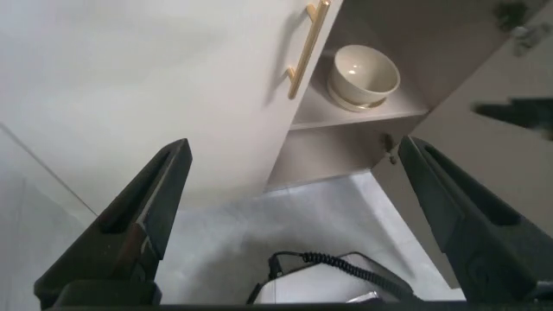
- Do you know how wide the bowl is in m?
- 0.137 m
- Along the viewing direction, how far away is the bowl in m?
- 0.655 m
